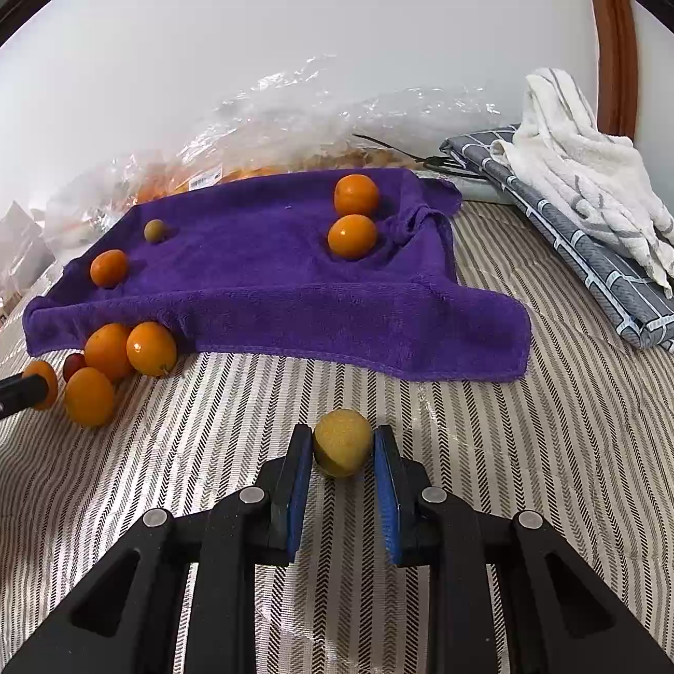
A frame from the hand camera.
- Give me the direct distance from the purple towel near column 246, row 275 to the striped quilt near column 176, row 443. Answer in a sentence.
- I get 13.2 cm.
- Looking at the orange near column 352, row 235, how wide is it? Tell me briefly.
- About 3.3 cm across.
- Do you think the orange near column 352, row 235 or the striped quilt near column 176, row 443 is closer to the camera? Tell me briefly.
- The striped quilt, I think.
